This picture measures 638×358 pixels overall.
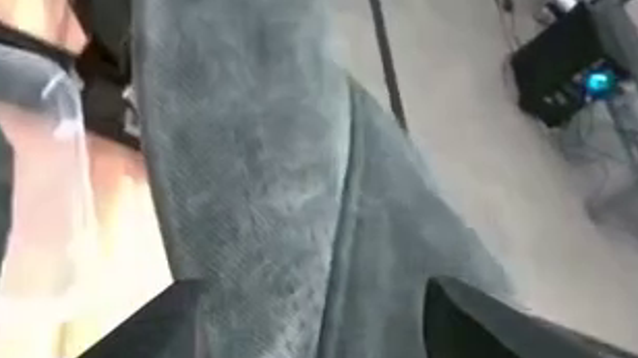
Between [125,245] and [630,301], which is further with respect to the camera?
[630,301]

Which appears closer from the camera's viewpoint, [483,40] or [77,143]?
[77,143]

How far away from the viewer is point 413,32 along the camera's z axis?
3346mm

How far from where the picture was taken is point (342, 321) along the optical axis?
131 mm

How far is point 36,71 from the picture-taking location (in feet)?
1.44

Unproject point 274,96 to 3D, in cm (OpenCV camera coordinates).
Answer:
(-0.8, -1.5, 12.2)

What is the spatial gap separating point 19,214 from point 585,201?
3.41 metres

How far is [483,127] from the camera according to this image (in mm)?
3240

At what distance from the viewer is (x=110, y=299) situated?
548 millimetres

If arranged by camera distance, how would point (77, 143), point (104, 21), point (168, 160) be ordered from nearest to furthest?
point (168, 160) < point (77, 143) < point (104, 21)

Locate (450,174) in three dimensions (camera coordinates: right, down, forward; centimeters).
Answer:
(53.3, -1.5, 281.6)

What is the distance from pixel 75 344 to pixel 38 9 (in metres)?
0.36

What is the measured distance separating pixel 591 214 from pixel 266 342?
3607mm

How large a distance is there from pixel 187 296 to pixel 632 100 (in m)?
3.80

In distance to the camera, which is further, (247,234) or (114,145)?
(114,145)

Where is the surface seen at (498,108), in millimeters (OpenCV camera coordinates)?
(886, -350, 3452)

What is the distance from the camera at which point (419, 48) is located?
129.10 inches

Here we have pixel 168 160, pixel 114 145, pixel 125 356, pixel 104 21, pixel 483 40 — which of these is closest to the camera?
pixel 125 356

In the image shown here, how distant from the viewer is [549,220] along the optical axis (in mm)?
3140

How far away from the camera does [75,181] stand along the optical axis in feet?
1.36

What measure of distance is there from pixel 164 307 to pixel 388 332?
0.06 metres

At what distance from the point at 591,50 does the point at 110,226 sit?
325.9 centimetres

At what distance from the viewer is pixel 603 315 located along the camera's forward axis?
2.97 metres
